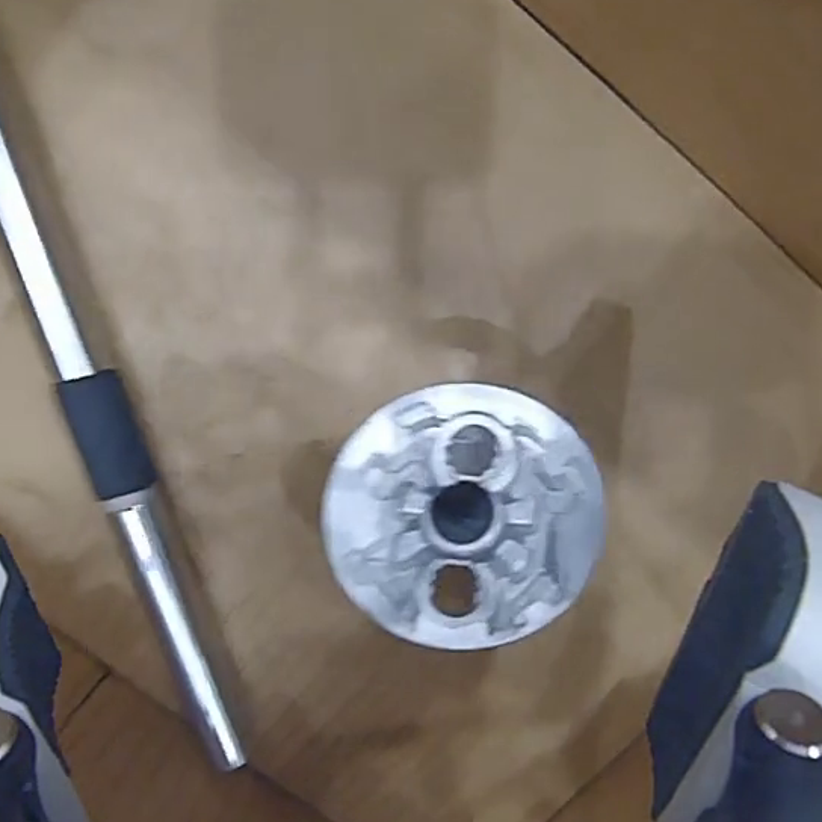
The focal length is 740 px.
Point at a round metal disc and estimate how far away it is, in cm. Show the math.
Location: (461, 497)
Edge pixels: (322, 516), (605, 516)
Size in pixels = 605 - 322 = 283 px
True size ~ 6.2 cm
Distance = focal length * true size / size in pixels = 740 * 6.2 / 283 = 16.2 cm
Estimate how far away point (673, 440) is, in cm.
20.3
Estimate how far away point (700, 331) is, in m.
0.194
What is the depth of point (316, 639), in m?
0.224
